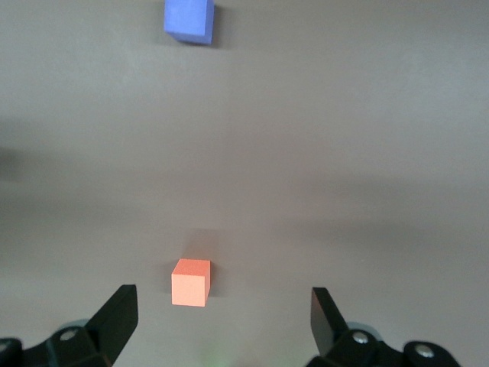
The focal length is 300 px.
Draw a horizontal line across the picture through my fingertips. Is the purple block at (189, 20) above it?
yes
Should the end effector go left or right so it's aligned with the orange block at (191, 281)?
left
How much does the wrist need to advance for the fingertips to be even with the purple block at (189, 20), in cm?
28.5 cm
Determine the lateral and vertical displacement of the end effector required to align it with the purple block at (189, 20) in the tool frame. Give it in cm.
6.8 cm left, 26.2 cm up
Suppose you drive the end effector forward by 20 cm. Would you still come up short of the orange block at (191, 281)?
yes
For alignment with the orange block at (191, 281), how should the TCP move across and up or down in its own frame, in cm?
8.4 cm left, 15.5 cm down
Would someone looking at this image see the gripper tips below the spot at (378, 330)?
no
